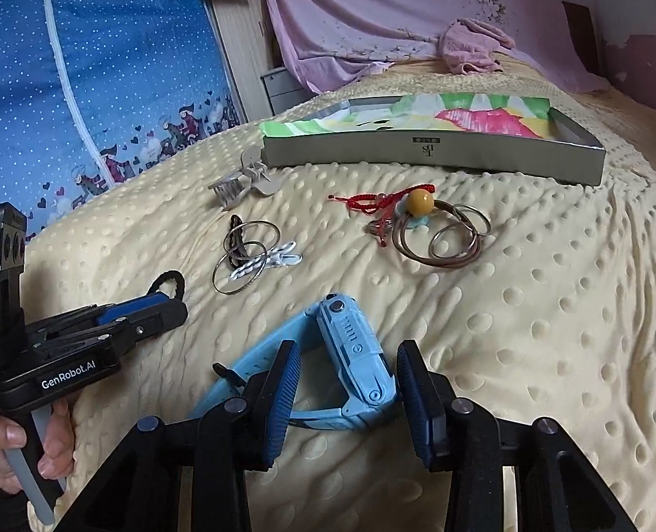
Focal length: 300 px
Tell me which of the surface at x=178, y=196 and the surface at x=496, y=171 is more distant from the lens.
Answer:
The surface at x=178, y=196.
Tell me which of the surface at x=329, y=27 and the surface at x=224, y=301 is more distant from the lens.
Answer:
The surface at x=329, y=27.
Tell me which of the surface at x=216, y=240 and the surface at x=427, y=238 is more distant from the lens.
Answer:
The surface at x=216, y=240.
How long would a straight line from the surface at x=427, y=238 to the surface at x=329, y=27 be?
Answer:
1612 mm.
